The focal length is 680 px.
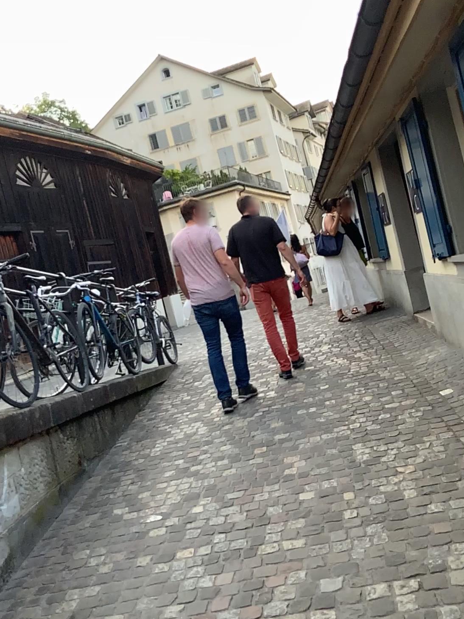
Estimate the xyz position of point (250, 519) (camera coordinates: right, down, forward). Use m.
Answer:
(0.10, 1.09, 3.57)

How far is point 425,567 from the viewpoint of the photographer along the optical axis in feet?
9.00

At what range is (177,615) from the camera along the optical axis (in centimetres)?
286

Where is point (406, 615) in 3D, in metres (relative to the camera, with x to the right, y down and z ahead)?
(0.63, 1.10, 2.49)

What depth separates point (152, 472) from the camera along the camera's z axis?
4.66m

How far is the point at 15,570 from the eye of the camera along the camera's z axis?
3.60 metres

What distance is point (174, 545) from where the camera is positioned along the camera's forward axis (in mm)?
3491

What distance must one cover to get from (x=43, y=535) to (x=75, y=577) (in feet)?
2.15

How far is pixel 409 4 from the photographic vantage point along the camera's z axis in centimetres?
343

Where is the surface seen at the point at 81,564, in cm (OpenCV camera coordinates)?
(-76, 130, 352)

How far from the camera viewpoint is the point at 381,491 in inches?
138

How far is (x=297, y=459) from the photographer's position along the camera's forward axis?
4270mm

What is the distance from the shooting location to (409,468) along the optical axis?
370 centimetres
